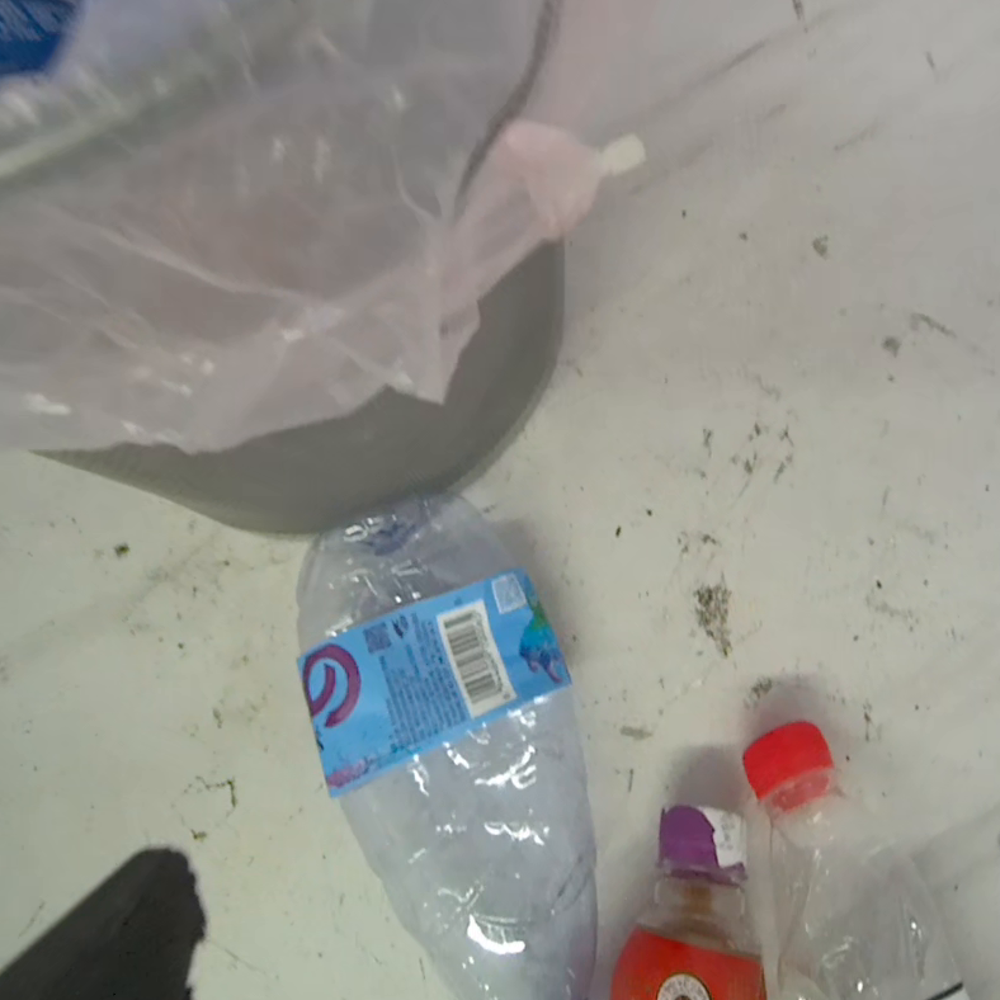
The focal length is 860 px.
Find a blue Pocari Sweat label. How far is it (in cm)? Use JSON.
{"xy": [434, 669], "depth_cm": 30.9}
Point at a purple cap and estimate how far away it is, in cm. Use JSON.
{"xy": [697, 834], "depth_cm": 30.4}
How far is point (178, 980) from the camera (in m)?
0.09
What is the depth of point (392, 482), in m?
0.32
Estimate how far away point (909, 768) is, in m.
0.34
